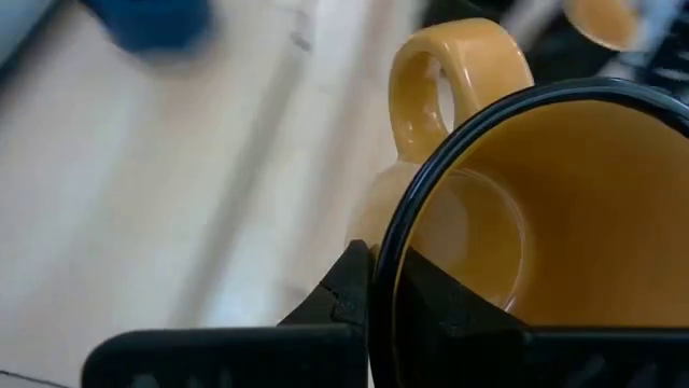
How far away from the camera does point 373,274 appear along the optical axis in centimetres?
8.2

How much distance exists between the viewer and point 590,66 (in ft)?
1.280

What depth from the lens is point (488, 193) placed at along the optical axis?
0.137 meters

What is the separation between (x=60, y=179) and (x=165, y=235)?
10.2 cm

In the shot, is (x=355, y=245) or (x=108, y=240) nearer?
(x=355, y=245)

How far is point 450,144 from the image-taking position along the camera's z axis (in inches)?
3.23

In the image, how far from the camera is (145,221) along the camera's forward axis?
29.1 cm

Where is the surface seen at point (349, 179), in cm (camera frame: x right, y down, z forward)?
(0.2, -2.0, 38.6)

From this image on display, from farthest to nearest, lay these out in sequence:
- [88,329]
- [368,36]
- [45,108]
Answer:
[368,36], [45,108], [88,329]

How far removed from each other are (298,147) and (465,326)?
348mm

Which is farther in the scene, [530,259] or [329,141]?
[329,141]

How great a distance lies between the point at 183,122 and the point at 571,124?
1.058 ft

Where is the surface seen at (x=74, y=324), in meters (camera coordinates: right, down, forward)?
(-0.203, 0.095, 0.257)

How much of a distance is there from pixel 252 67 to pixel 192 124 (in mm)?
89

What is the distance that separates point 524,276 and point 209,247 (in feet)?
0.800

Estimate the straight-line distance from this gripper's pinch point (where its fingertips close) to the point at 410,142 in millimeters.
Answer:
47

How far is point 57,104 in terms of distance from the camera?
0.321m

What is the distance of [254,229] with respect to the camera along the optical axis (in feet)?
1.143

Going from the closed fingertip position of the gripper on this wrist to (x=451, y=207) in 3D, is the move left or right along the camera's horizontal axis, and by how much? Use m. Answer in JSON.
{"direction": "right", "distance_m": 0.031}

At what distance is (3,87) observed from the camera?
1.065ft

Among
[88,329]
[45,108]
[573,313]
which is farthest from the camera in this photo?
[45,108]

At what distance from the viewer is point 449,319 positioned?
0.060 m

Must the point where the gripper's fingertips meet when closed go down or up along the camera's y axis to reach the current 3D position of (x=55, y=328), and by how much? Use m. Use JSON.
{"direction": "down", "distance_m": 0.077}

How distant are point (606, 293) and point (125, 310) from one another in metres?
0.304

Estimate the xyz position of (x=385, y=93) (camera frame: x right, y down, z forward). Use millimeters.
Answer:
(48, -130, 436)

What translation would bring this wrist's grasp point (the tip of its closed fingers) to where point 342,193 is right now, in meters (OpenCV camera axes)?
(-0.015, -0.023, 0.269)

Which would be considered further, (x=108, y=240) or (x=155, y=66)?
(x=155, y=66)
